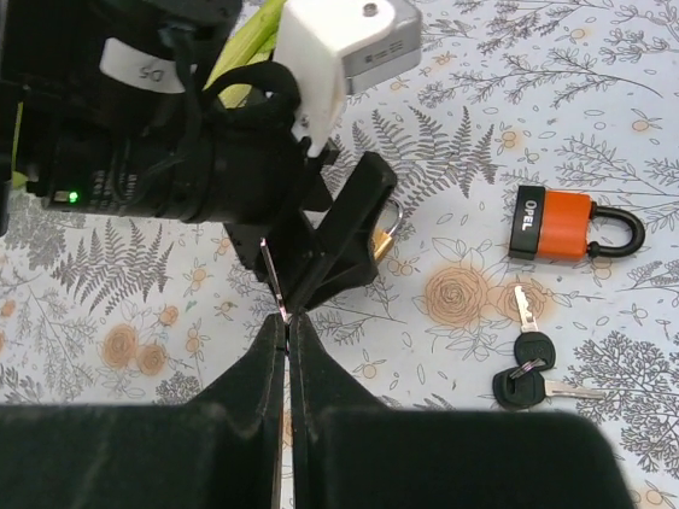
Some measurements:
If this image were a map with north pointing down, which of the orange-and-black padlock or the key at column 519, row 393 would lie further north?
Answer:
The key
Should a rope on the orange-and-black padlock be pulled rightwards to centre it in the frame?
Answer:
No
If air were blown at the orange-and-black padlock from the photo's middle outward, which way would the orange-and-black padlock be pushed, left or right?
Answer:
Right
